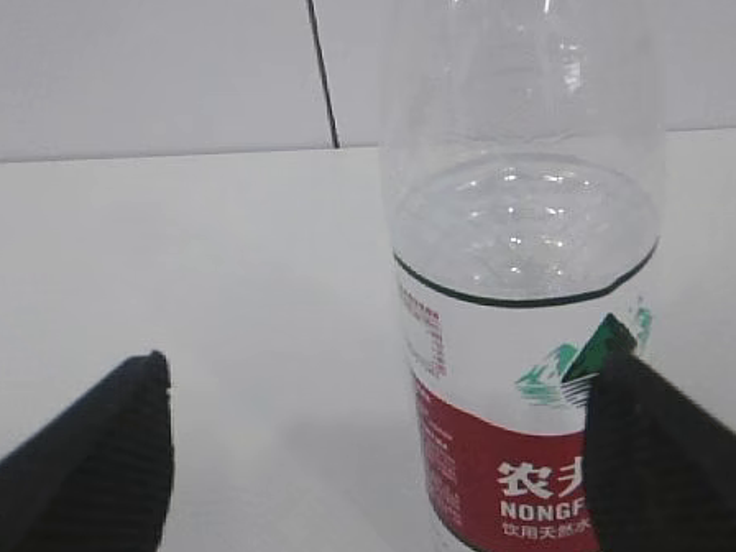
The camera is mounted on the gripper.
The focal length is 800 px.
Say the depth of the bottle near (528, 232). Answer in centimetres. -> around 16.7 centimetres
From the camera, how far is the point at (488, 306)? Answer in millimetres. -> around 178 millimetres
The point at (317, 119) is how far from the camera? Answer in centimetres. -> around 52.5 centimetres
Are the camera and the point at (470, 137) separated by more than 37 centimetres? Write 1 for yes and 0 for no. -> 0
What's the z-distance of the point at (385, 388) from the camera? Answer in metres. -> around 0.346 metres
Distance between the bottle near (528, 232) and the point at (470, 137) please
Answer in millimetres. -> around 24 millimetres
